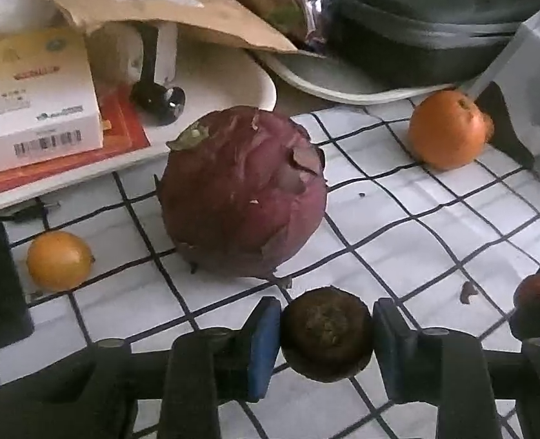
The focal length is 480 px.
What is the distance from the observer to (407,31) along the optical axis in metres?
0.312

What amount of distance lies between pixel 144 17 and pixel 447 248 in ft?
0.670

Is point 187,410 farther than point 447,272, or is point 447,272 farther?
point 447,272

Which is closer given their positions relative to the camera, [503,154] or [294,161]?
[294,161]

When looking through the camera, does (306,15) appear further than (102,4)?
Yes

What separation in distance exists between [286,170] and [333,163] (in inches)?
4.28

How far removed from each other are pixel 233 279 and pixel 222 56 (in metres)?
0.194

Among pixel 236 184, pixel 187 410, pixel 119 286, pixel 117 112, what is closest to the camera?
pixel 187 410

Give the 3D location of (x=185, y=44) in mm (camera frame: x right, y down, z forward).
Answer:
(-68, -134, 350)

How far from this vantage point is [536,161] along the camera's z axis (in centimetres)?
32.0

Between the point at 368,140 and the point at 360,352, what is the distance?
0.218m

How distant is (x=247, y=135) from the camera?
0.196 m

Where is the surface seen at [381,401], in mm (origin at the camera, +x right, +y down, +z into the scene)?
(47, 80, 196)

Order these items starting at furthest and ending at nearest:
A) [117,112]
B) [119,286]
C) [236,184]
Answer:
[117,112]
[119,286]
[236,184]

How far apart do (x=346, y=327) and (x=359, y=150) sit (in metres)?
0.204

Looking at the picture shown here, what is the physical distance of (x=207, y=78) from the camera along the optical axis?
0.332 metres

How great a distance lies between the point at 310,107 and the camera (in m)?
0.332

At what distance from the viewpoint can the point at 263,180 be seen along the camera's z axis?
192 mm

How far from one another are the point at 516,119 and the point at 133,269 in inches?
11.77

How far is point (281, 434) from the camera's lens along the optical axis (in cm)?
18.1

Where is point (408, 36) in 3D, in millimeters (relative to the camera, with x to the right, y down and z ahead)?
(96, -130, 312)

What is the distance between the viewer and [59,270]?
0.660 ft

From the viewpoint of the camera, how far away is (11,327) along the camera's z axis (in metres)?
0.190
